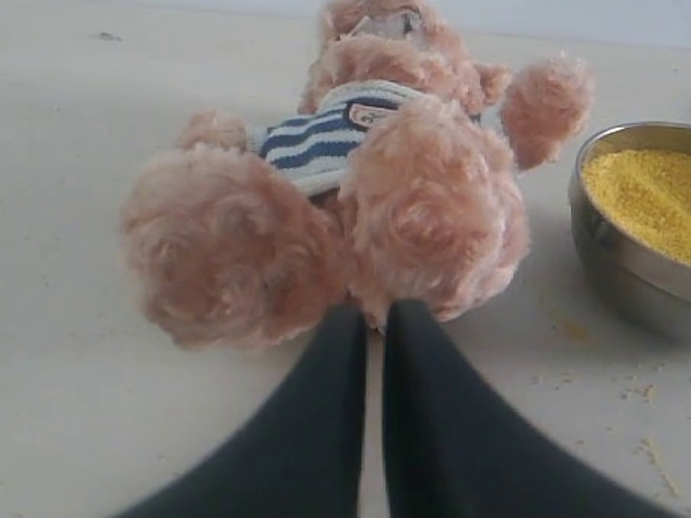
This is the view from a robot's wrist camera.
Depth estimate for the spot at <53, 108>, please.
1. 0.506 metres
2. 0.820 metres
1
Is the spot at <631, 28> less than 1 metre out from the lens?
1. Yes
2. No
1
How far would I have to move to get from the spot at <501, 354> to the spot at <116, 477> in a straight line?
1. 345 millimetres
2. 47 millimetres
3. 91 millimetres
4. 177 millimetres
4
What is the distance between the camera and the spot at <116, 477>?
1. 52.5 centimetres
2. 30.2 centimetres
2
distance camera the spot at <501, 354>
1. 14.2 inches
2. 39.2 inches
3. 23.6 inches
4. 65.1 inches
1
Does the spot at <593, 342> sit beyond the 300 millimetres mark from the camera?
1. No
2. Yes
2
